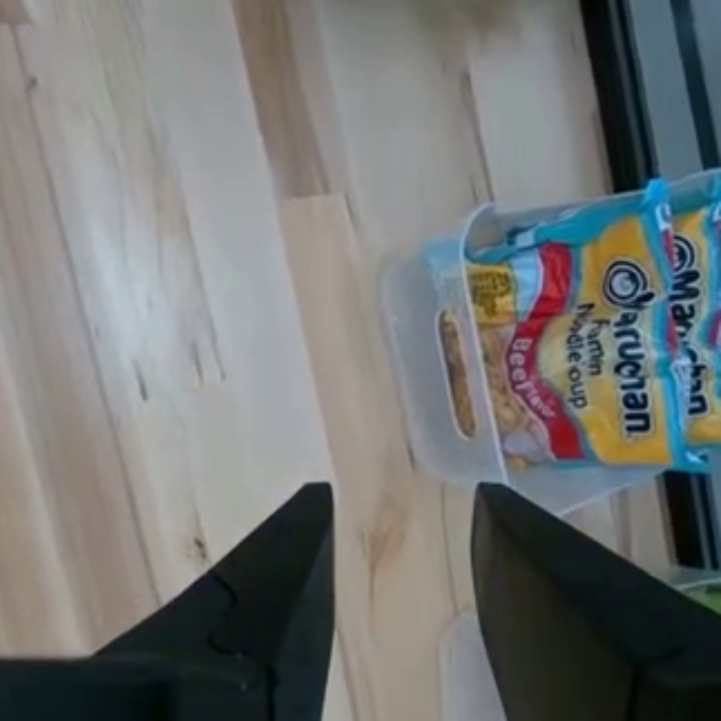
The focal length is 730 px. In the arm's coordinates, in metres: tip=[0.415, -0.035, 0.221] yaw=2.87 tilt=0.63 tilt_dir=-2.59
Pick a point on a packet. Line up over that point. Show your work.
Packet: pixel (568, 286)
Where the gripper would land: (128, 473)
Error right in the image ≈ 0.185 m
Error up in the image ≈ 0.087 m
Image right, in the arm's axes = (cos(yaw), sin(yaw)) = (cos(2.87), sin(2.87)) = (-0.963, 0.268)
Image up, in the arm's axes = (-sin(yaw), cos(yaw)) = (-0.268, -0.963)
Move = error right * image right + error up * image up = 0.185 * (-0.963, 0.268) + 0.087 * (-0.268, -0.963) = (-0.201, -0.034) m
Target = tip + move = (0.415, -0.035) + (-0.201, -0.034) = (0.214, -0.069) m
Length of the move = sqrt((-0.201)^2 + (-0.034)^2) = 0.204 m
Lined up before the move (within 0.02 m)? 0.204 >= 0.02, so no
